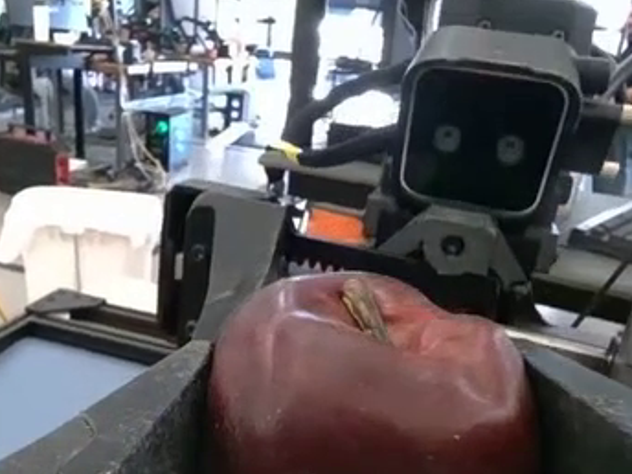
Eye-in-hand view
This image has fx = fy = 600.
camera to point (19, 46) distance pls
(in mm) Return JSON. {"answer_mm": 3677}
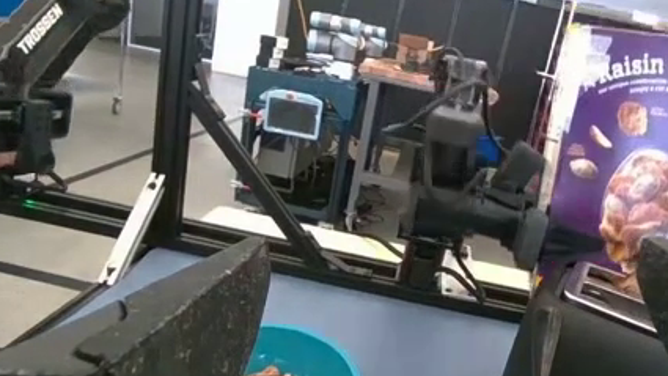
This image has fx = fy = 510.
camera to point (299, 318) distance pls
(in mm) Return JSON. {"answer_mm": 617}
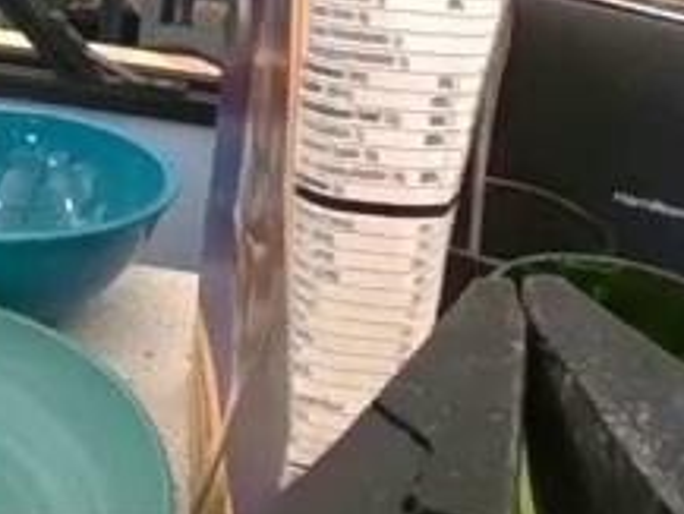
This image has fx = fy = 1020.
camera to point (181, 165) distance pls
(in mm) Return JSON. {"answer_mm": 659}
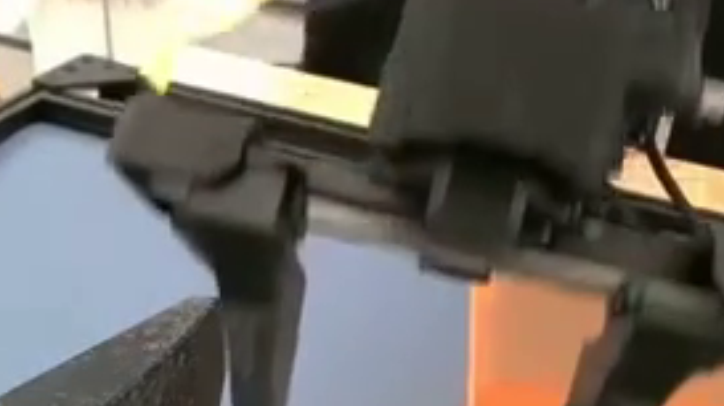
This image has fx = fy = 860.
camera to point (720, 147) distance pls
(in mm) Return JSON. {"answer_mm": 808}
